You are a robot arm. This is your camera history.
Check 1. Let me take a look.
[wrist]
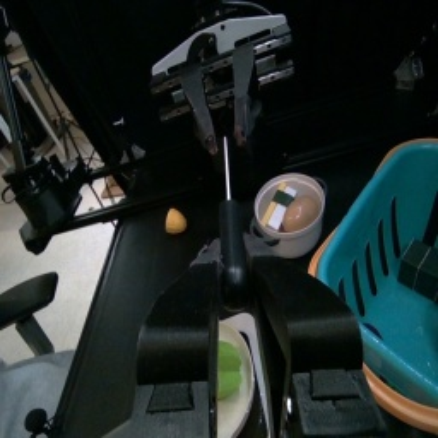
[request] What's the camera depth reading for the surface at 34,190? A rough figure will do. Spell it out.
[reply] Twenty-two inches
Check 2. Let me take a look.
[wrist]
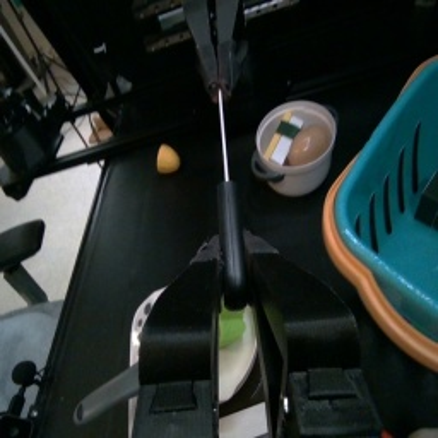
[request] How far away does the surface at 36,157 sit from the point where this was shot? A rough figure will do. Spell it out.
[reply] Twenty-two inches
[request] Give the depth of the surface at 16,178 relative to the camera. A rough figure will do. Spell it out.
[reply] Twenty-two inches
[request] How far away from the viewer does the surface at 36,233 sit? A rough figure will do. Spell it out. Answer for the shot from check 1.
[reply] Twenty-four inches
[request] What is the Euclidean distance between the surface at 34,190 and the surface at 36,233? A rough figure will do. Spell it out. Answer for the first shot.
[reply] Three inches
